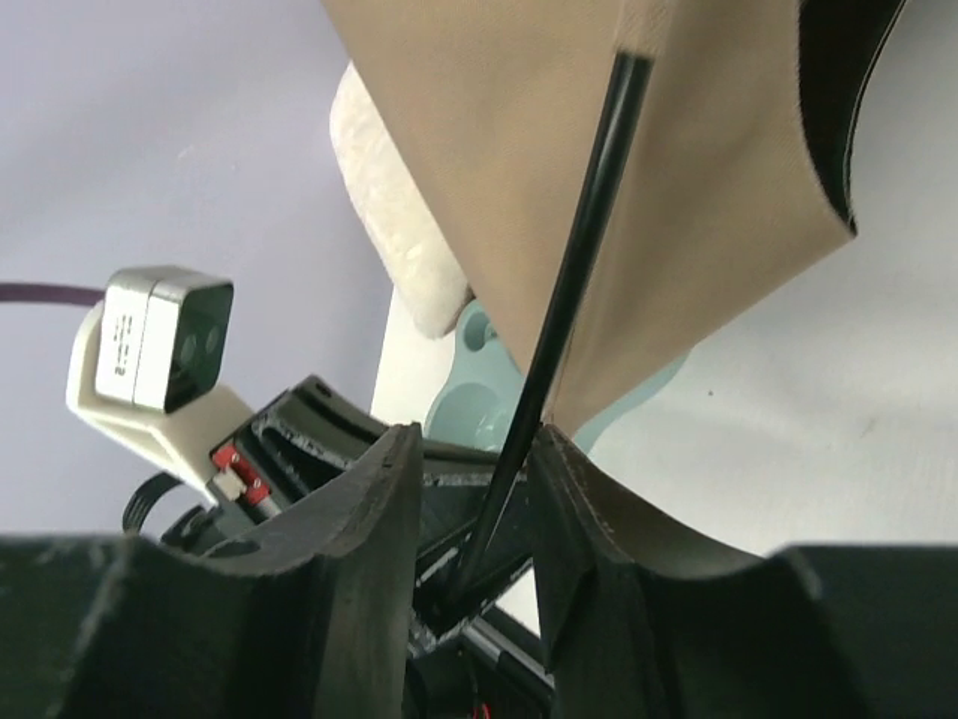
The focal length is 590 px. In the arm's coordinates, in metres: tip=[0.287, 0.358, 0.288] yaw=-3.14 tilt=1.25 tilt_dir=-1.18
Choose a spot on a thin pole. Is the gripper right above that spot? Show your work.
Thin pole: at (584, 225)
Where the gripper would land: (847, 458)
Gap right in the picture ~ 0.035 m (measured in the arm's xy plane; from this camera angle, the point appears left of the landing spot)
Gap up in the picture ~ 0.046 m
Picture right, in the arm's axes = (cos(yaw), sin(yaw)) = (cos(-3.14), sin(-3.14)) = (-1.000, -0.002)
Picture up, in the arm's axes = (-sin(yaw), cos(yaw)) = (0.002, -1.000)
Move = gap right * picture right + gap up * picture up = 0.035 * (-1.000, -0.002) + 0.046 * (0.002, -1.000) = (-0.035, -0.046) m
Target = tip + move = (0.287, 0.358) + (-0.035, -0.046) = (0.252, 0.312) m
Distance to move = sqrt((-0.035)**2 + (-0.046)**2) = 0.058 m
Lined up (within 0.02 m)? 0.058 >= 0.02, so no
